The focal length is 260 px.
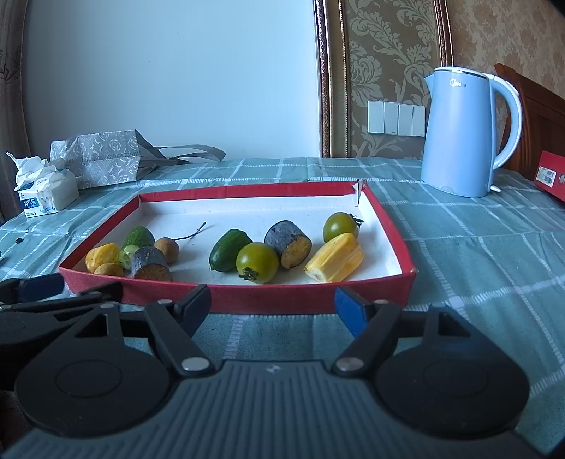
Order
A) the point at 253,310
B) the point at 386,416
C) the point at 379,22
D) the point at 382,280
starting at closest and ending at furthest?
the point at 386,416 → the point at 382,280 → the point at 253,310 → the point at 379,22

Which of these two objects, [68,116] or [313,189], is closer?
[313,189]

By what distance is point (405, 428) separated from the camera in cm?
3.3

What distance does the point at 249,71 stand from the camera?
65.8cm

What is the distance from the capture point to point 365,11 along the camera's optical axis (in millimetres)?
498

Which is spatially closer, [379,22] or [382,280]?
[382,280]

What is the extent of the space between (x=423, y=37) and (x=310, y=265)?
74.7 centimetres

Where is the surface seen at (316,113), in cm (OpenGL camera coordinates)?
(12.0, 30.4, -66.9)

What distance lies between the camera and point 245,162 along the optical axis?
596 mm

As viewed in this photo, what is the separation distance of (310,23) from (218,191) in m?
0.586

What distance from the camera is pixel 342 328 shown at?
0.172 metres

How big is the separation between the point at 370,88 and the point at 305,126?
0.706 ft

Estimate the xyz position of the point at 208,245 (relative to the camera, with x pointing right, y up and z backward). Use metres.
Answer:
(-0.068, -0.023, -0.277)

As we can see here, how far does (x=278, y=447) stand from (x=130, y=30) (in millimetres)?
1014

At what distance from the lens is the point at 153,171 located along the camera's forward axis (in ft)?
1.928

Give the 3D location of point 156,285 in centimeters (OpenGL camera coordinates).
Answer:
(-8.5, -4.4, -17.7)

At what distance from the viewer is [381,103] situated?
60.9 cm

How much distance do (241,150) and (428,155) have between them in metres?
0.523

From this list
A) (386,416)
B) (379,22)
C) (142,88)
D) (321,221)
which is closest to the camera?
(386,416)

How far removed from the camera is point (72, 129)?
2.504 ft

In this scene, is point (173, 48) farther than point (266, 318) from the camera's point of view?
Yes

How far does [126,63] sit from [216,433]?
38.46 inches

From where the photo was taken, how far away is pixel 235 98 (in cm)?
69.8
